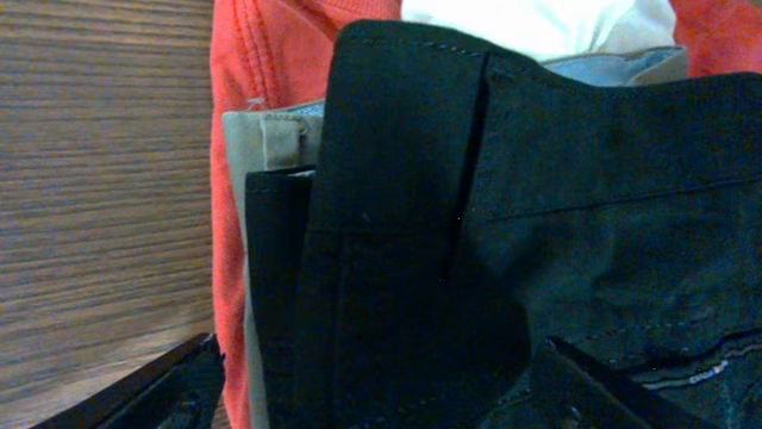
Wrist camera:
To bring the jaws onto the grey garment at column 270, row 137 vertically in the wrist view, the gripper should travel 47 millimetres up.
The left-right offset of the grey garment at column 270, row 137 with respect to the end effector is 28 millimetres left.
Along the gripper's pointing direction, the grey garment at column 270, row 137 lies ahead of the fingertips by 28 millimetres.
